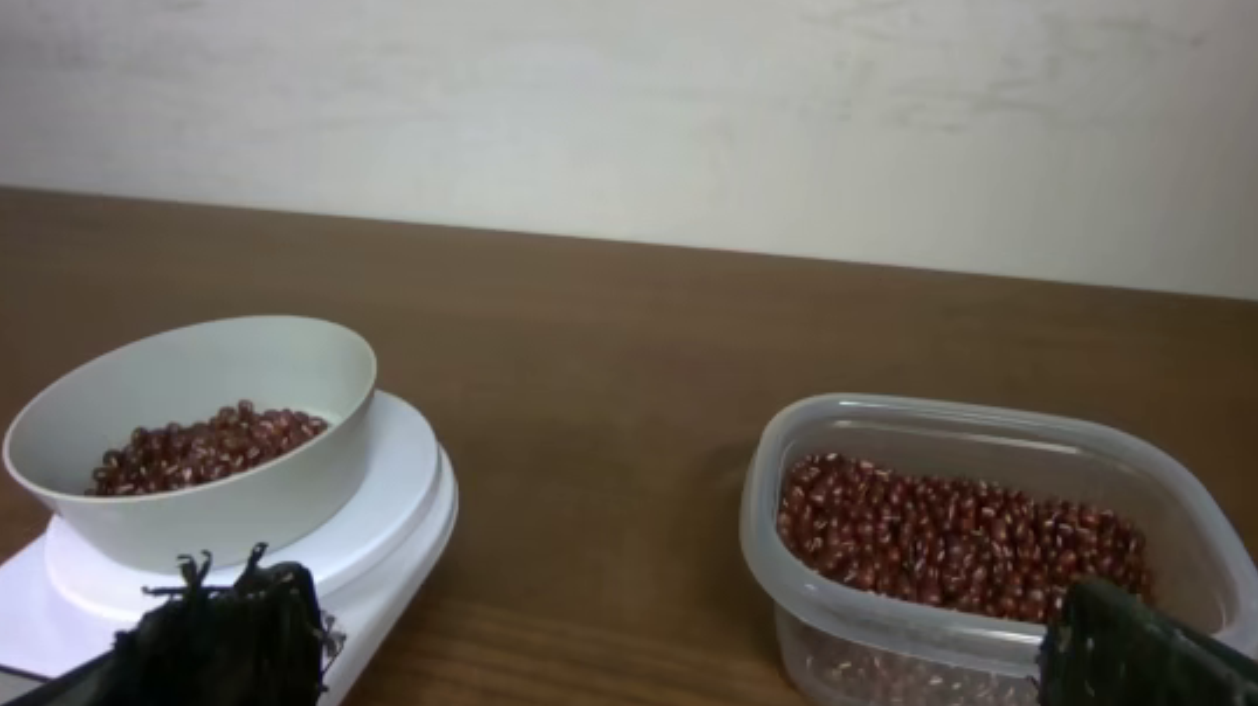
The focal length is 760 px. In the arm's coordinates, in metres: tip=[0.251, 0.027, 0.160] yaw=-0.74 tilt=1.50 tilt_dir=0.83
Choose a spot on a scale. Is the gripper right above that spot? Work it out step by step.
Scale: at (38, 615)
Spot straight below the gripper: below the picture
Gap right in the picture: about -0.233 m
Gap up in the picture: about 0.119 m
Picture right, in the arm's axes = (cos(yaw), sin(yaw)) = (cos(-0.74), sin(-0.74)) = (0.738, -0.674)
Picture up, in the arm's axes = (-sin(yaw), cos(yaw)) = (0.674, 0.738)
Move = gap right * picture right + gap up * picture up = -0.233 * (0.738, -0.674) + 0.119 * (0.674, 0.738) = (-0.092, 0.245) m
Goal = tip + move = (0.251, 0.027) + (-0.092, 0.245) = (0.159, 0.272) m
Distance to move = sqrt((-0.092)^2 + 0.245^2) = 0.262 m
Lined up (within 0.02 m)? 0.262 >= 0.02, so no
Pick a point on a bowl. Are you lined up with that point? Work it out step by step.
Bowl: at (284, 363)
Spot straight below the gripper: below the picture
Gap right in the picture: about -0.184 m
Gap up in the picture: about 0.221 m
Picture right, in the arm's axes = (cos(yaw), sin(yaw)) = (cos(-0.74), sin(-0.74)) = (0.738, -0.674)
Picture up, in the arm's axes = (-sin(yaw), cos(yaw)) = (0.674, 0.738)
Move = gap right * picture right + gap up * picture up = -0.184 * (0.738, -0.674) + 0.221 * (0.674, 0.738) = (0.013, 0.287) m
Goal = tip + move = (0.251, 0.027) + (0.013, 0.287) = (0.264, 0.314) m
Distance to move = sqrt(0.013^2 + 0.287^2) = 0.287 m
Lined up (within 0.02 m)? 0.287 >= 0.02, so no
